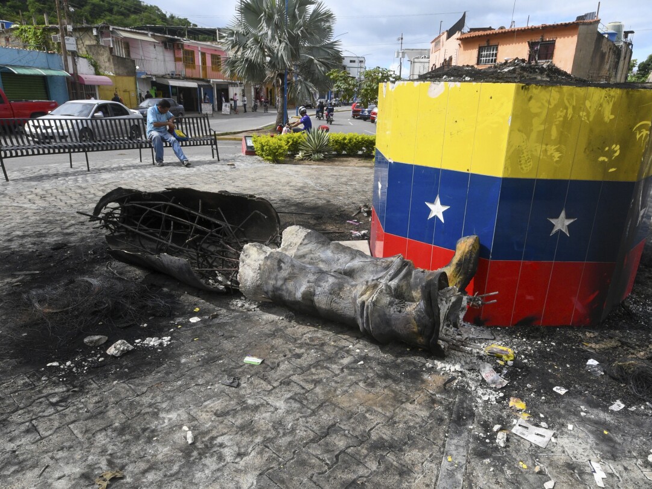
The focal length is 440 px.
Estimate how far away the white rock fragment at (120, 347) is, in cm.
325.6
